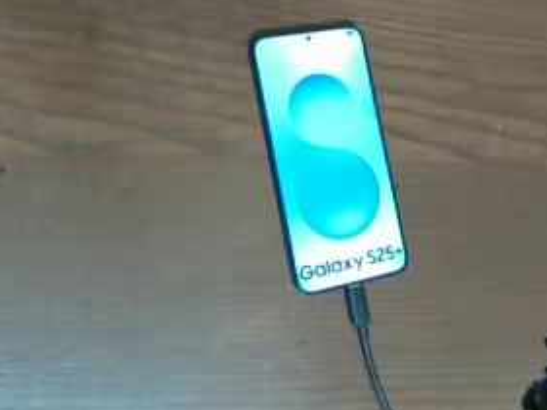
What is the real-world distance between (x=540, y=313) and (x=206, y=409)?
235 mm

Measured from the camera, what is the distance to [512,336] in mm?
435

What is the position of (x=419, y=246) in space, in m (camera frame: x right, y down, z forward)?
(0.093, 0.026, 0.415)

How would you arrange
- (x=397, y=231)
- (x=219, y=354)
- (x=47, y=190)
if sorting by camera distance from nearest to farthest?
(x=47, y=190) → (x=219, y=354) → (x=397, y=231)

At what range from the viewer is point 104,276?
351 millimetres

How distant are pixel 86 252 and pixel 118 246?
0.017 metres

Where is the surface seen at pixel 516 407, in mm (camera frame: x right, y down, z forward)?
(159, 132, 434)

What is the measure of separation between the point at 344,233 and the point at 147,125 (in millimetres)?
134

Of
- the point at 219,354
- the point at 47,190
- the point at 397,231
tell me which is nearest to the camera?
the point at 47,190

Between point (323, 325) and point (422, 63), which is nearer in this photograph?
point (323, 325)

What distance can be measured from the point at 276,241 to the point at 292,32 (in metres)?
0.129

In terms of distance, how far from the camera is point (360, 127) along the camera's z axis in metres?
0.394

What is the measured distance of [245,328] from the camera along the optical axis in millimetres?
376

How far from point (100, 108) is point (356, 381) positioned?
0.223 metres

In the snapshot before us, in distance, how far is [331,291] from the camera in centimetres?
39.4

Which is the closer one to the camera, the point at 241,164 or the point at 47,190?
the point at 47,190

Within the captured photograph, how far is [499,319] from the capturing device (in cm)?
43.2

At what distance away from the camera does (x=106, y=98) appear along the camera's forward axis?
1.158 feet

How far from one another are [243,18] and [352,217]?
139 mm

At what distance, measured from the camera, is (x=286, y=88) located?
38.1 centimetres

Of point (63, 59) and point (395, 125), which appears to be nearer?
point (63, 59)

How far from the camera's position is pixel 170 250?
36.3 centimetres

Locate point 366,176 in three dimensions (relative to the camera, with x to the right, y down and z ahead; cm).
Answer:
(5.7, -1.8, 39.4)
